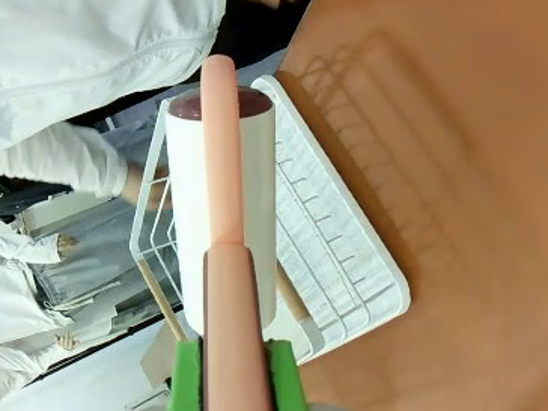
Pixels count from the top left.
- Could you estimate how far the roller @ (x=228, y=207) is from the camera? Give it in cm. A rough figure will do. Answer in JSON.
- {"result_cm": 18}
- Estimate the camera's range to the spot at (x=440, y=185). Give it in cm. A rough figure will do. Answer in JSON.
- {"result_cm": 48}
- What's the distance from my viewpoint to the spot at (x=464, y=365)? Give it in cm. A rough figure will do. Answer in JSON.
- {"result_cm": 52}
